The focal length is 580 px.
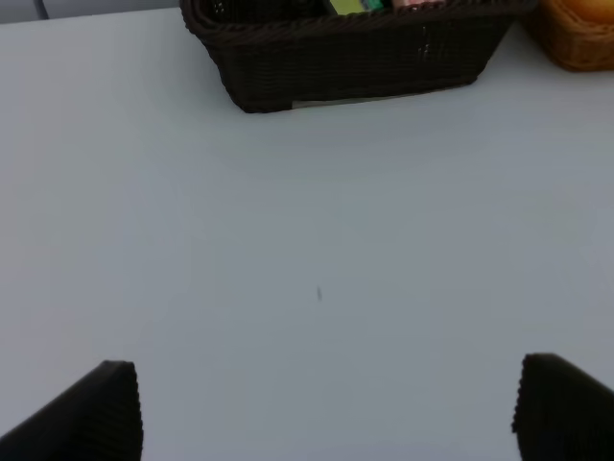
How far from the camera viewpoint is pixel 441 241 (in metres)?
0.455

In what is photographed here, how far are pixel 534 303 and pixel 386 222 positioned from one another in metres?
0.125

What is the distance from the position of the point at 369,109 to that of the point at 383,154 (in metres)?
0.056

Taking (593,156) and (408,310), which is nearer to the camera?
(408,310)

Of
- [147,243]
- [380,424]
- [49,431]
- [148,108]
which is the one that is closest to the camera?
[49,431]

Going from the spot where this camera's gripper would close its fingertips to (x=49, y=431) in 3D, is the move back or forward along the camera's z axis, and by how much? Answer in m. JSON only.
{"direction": "back", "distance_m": 0.033}

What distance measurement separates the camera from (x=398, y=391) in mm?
384

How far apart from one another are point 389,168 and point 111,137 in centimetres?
24.5

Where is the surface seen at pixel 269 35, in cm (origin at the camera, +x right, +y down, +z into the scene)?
(-3.2, -15.0, 44.3)

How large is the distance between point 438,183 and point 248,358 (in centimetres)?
21.7

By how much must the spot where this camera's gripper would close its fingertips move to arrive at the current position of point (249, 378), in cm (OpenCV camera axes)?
(-4.5, 6.6, 26.3)

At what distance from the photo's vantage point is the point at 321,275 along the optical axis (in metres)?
0.435

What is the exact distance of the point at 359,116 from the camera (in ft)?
1.757

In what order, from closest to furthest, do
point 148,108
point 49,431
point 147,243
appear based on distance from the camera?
point 49,431 < point 147,243 < point 148,108

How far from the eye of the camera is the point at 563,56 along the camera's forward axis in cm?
55.6

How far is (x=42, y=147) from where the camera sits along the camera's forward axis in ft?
1.656

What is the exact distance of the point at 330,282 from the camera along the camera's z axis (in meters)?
0.431

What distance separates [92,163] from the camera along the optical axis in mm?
496

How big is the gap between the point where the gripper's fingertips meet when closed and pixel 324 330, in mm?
287

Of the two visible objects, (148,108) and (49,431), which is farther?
(148,108)

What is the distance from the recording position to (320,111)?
1.768 feet

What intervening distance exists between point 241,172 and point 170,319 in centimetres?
14.6

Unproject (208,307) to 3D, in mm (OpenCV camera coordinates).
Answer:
(-74, 53, 417)

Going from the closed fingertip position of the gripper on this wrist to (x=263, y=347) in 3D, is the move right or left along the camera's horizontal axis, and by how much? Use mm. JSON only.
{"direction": "left", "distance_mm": 37}

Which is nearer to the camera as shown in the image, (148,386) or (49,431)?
(49,431)

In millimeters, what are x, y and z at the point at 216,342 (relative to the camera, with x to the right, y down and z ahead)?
(-66, 75, 402)

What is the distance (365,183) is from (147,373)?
0.228 meters
